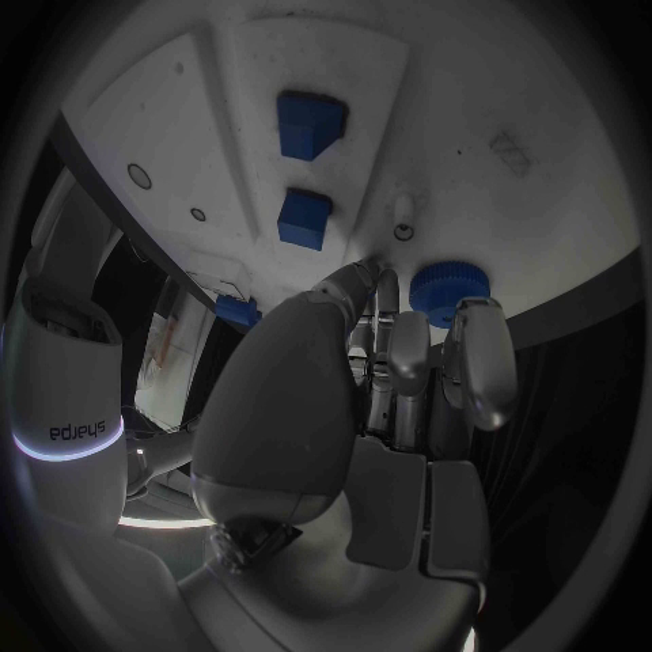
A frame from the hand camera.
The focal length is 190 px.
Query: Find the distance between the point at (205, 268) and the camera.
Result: Approximately 16.4 cm.
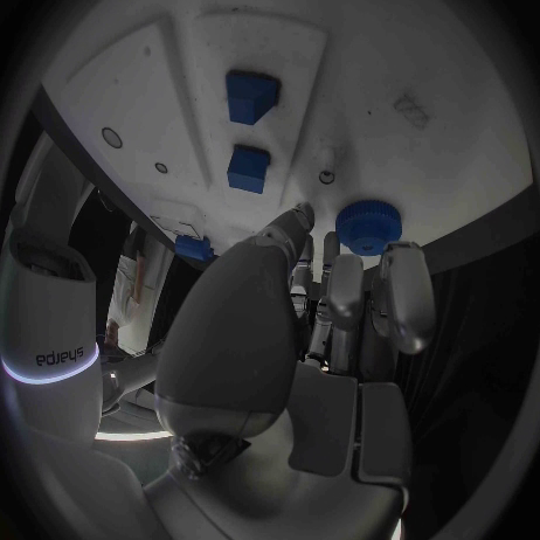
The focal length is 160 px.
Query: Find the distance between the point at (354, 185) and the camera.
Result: Approximately 9.7 cm.
